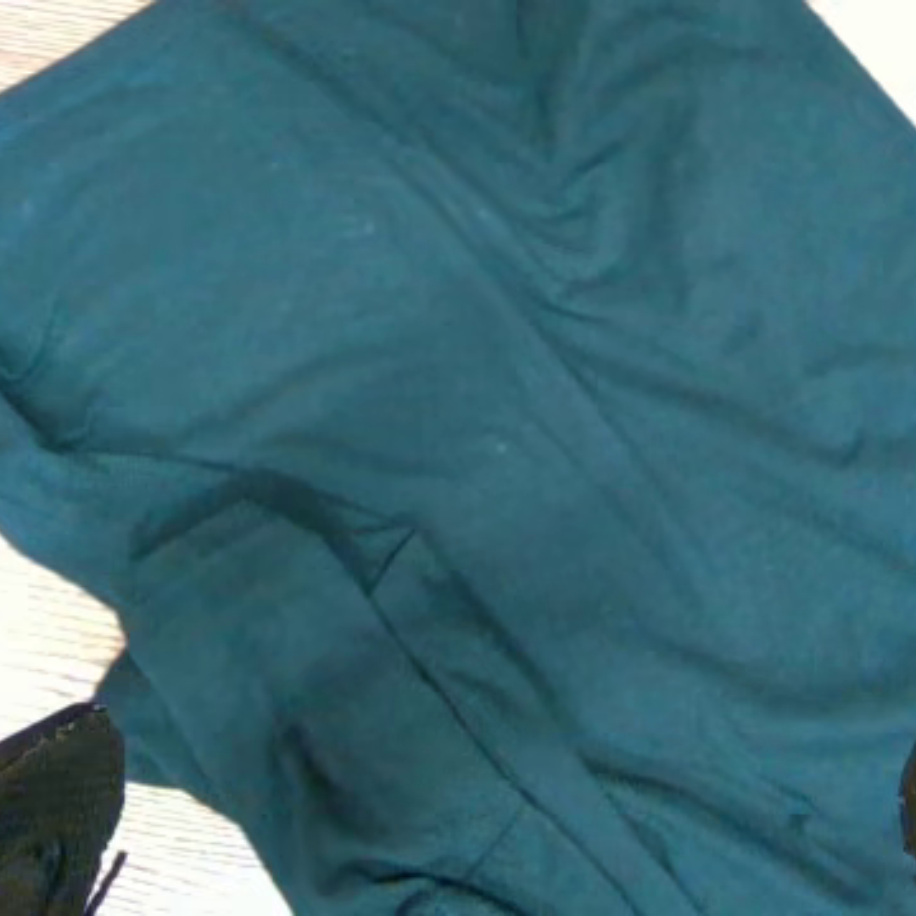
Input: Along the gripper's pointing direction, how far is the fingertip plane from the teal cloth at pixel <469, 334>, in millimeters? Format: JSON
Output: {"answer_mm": 255}
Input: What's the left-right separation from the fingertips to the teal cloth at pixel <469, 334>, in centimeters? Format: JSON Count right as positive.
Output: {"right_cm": -2.0}
